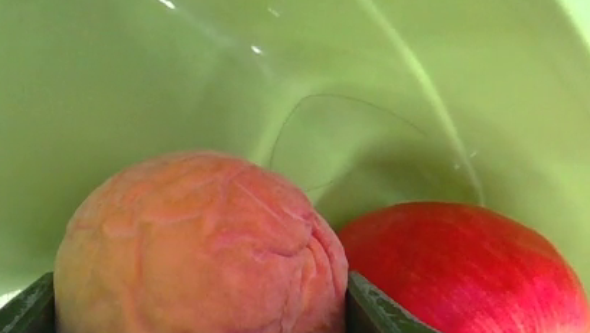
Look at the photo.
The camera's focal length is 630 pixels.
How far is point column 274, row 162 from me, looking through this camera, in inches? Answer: 7.2 in.
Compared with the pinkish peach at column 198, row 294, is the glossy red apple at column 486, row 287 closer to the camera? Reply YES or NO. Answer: NO.
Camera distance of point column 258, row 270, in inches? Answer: 4.4 in.
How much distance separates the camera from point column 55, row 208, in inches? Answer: 5.8 in.
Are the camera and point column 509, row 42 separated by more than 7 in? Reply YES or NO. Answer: NO.
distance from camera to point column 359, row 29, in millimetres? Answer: 144 mm.
